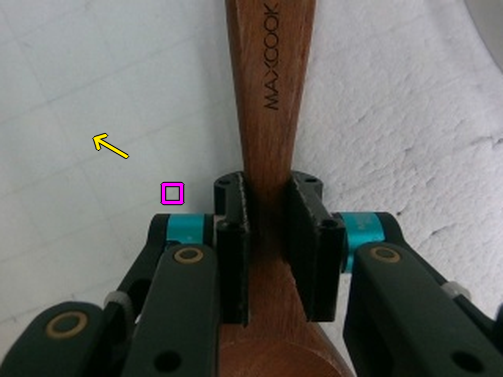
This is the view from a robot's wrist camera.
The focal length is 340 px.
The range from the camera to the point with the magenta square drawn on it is 10.4 centimetres.
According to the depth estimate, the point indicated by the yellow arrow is 9.9 centimetres from the camera.
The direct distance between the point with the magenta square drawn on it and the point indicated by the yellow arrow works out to 2.8 centimetres.
